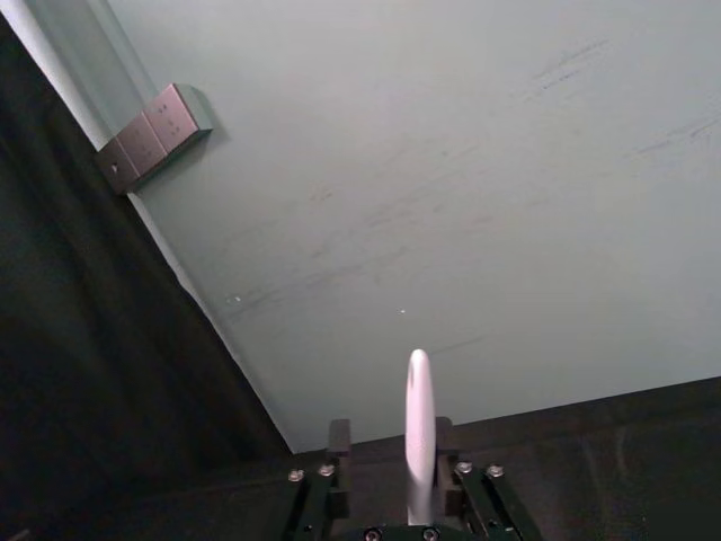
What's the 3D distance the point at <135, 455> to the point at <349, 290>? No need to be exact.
54 centimetres
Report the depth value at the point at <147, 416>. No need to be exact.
90 centimetres
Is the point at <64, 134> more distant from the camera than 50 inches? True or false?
false
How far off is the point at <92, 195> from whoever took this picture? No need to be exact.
89 centimetres
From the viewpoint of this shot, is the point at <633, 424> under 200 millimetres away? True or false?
false
